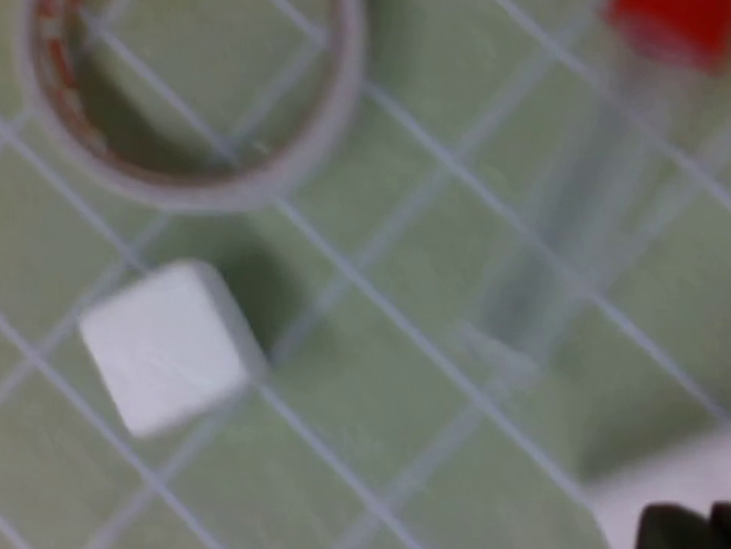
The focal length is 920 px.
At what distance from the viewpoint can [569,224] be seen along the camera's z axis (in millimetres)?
268

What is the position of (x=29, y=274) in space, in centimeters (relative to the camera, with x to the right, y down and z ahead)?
(-10.3, 0.0, 28.0)

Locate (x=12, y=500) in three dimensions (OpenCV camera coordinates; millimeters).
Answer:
(-107, 69, 274)

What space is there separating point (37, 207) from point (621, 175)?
0.174m

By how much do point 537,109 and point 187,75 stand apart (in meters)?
0.105

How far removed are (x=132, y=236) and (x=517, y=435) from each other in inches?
5.04

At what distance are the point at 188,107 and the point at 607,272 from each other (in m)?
0.132

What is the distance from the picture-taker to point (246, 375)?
246mm

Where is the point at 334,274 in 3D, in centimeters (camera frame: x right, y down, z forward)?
(-0.9, 0.0, 27.1)

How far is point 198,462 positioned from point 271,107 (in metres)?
0.108

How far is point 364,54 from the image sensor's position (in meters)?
0.275

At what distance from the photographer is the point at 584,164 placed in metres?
0.267

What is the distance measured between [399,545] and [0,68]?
190 mm

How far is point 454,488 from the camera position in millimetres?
263

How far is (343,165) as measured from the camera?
0.897 ft

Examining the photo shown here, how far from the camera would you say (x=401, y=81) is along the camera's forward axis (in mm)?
276

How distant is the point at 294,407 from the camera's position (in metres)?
0.267

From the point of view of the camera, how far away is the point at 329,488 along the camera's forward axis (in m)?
0.266
